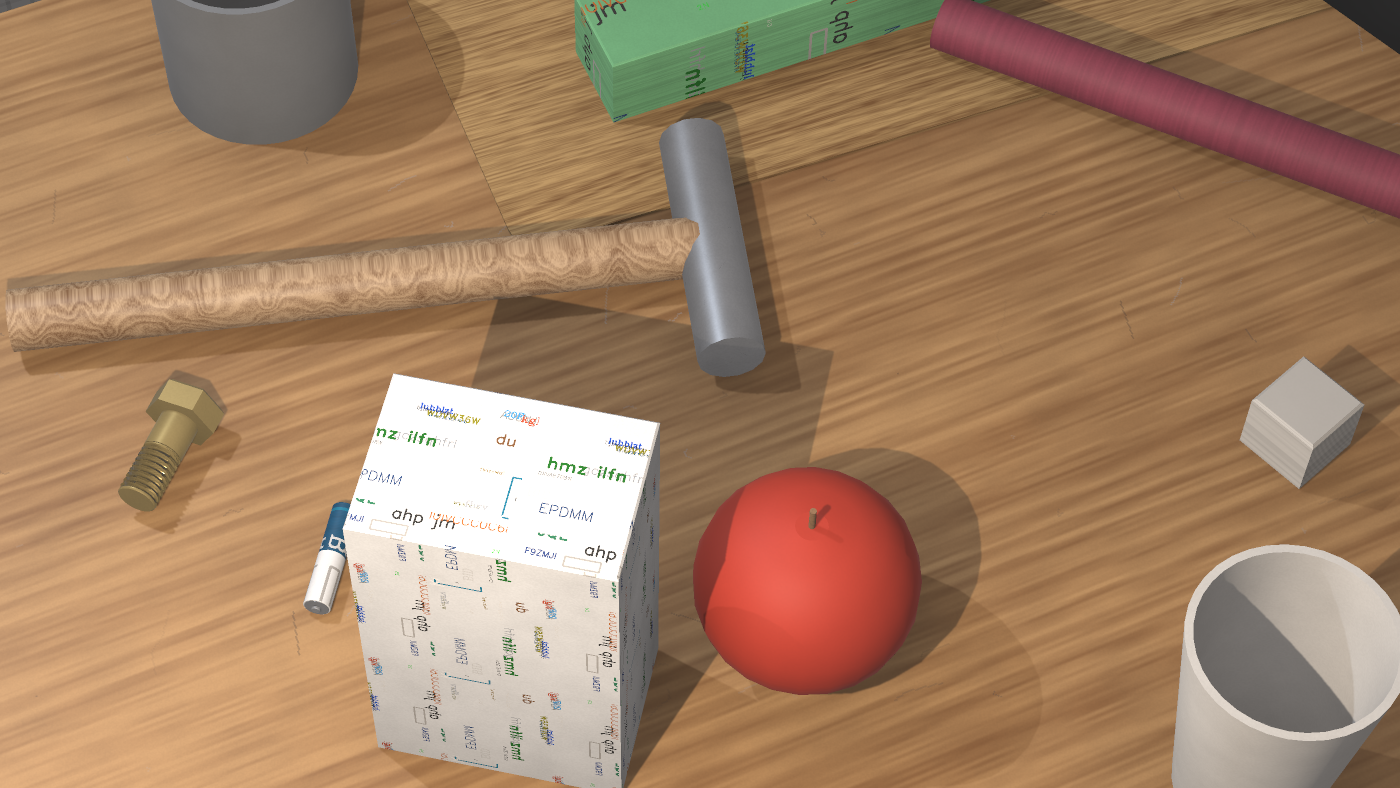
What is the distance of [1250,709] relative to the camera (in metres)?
1.077

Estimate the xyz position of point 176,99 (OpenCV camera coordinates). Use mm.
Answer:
(-219, -123, 1234)

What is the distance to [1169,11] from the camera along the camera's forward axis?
4.184 ft

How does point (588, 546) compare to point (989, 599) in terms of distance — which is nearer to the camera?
point (588, 546)

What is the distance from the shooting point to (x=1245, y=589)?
101.9 centimetres

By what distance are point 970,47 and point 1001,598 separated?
0.256m

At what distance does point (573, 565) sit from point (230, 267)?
285 millimetres

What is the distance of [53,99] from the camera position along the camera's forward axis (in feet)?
4.069

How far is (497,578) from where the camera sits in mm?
952

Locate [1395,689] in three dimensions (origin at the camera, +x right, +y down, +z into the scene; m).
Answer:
(0.230, 0.098, 0.977)

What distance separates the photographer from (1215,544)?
3.701ft

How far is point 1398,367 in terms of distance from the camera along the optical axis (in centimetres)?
117.5

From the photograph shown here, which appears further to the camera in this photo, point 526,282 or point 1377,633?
point 526,282

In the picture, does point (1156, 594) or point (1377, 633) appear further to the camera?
point (1156, 594)

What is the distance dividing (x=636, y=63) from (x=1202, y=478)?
28.5 centimetres

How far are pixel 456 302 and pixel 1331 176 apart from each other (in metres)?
0.359

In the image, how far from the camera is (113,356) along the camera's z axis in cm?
116.8
